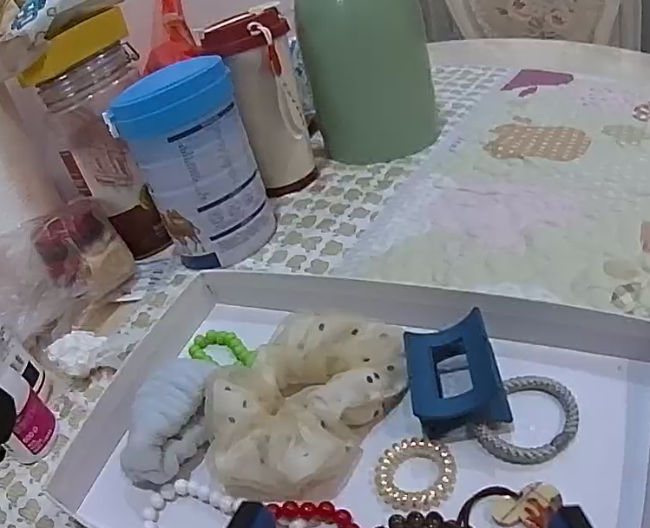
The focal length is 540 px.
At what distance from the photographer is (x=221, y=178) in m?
0.432

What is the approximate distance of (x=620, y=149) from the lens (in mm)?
480

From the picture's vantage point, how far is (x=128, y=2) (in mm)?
635

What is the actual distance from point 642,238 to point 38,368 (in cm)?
50.5

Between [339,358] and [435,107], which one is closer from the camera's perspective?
[339,358]

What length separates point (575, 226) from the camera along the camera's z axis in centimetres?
39.2

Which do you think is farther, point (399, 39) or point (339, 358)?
point (399, 39)

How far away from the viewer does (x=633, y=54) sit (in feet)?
2.437

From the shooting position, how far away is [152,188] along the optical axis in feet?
1.442

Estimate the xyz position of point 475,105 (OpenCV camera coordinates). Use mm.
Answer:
(179, -205, 628)

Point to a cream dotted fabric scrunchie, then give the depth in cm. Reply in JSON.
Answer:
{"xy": [292, 408], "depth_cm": 27.6}

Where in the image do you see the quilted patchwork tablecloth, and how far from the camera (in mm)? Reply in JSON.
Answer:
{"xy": [604, 200], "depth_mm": 413}

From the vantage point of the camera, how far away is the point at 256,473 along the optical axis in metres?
0.259

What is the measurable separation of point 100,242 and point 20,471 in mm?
219

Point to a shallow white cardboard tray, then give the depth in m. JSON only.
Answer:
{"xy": [647, 391], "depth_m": 0.256}

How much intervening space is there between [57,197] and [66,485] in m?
0.314

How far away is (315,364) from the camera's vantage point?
29.8 cm

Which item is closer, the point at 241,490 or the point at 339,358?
the point at 241,490

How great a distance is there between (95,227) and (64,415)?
181 millimetres

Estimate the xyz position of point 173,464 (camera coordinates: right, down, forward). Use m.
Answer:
(-0.090, 0.110, 0.282)
